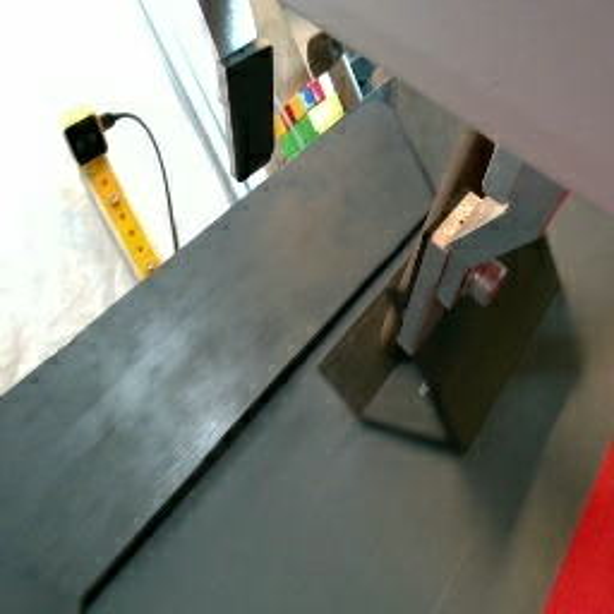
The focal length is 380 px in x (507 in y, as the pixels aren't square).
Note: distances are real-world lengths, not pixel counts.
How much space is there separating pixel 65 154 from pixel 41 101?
0.058m

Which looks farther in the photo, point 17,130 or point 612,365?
point 17,130

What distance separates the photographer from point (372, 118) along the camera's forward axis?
0.605m

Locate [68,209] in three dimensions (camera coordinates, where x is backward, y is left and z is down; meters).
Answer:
(-0.515, 0.320, -0.104)

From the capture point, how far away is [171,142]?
569mm

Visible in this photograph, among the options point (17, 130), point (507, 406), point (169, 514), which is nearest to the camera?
point (507, 406)

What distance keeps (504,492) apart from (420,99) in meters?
0.512

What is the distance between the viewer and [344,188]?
0.524 meters

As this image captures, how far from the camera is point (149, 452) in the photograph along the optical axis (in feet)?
1.148

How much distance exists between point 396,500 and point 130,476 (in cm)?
25.7

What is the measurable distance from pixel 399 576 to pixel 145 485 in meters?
0.255

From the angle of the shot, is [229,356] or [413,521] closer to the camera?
[413,521]

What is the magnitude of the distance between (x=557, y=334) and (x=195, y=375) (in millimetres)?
313

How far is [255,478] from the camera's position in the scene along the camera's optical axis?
11.39 inches

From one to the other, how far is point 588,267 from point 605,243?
2.1 centimetres

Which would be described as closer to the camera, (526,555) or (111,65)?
(526,555)

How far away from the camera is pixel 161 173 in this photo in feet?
1.830

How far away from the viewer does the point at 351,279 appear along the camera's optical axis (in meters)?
0.443

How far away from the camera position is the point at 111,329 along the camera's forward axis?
0.423m

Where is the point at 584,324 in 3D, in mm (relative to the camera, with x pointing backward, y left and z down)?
(-197, -151, 6)

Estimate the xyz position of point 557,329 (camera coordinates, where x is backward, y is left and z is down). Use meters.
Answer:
(-0.207, -0.143, 0.008)

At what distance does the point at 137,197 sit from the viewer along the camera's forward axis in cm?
55.0

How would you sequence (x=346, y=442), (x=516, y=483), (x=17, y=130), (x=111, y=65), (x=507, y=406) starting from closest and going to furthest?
(x=516, y=483) → (x=507, y=406) → (x=346, y=442) → (x=17, y=130) → (x=111, y=65)
